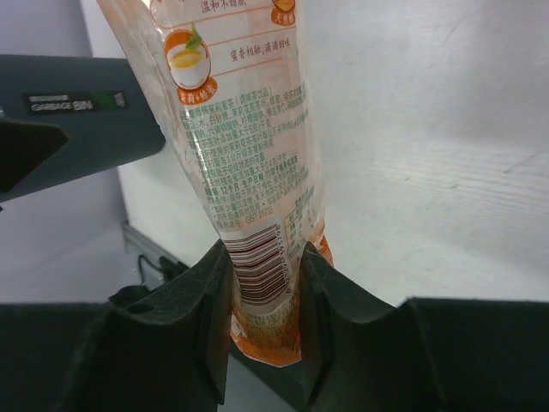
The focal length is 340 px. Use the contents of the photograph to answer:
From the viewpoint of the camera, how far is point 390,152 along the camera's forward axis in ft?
0.931

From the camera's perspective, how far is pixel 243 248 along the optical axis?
10.0 cm

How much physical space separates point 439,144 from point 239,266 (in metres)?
0.213

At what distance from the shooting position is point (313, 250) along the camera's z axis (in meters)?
0.126

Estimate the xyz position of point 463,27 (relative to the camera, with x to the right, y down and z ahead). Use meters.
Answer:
(0.126, -0.117, 0.220)

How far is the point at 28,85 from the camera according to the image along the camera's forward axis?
0.396 meters

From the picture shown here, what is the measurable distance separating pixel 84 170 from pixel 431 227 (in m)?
0.442

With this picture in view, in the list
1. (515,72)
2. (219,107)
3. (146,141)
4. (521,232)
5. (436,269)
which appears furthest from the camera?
(146,141)

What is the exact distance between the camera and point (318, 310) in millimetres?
73

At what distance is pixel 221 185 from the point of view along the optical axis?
91 mm

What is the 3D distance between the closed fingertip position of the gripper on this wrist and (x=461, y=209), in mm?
184

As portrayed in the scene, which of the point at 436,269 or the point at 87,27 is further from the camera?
the point at 87,27

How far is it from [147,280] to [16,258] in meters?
0.270

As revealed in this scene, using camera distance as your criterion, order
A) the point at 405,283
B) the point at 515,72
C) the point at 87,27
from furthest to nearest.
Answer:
1. the point at 87,27
2. the point at 405,283
3. the point at 515,72

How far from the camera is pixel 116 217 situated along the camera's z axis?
82.2cm

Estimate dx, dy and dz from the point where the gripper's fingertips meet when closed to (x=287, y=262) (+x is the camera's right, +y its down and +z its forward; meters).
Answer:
(0.008, -0.001, -0.042)

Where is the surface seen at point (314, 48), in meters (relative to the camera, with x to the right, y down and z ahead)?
(0.038, -0.141, 0.304)

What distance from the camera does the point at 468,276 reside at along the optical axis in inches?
10.59

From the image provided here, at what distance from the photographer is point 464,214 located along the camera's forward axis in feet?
0.843

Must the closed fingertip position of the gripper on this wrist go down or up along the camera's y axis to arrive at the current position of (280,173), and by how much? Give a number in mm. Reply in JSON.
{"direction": "up", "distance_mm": 28}

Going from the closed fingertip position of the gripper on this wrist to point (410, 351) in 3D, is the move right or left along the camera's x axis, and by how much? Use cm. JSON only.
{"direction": "right", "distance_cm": 1.6}

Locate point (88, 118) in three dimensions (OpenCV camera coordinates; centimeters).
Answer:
(-24.1, -11.2, 43.8)

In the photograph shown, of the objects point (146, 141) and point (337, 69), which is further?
point (146, 141)

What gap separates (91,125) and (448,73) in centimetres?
41.9

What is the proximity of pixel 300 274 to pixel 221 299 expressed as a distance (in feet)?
0.084

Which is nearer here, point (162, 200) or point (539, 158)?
point (539, 158)

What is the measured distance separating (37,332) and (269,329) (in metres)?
0.090
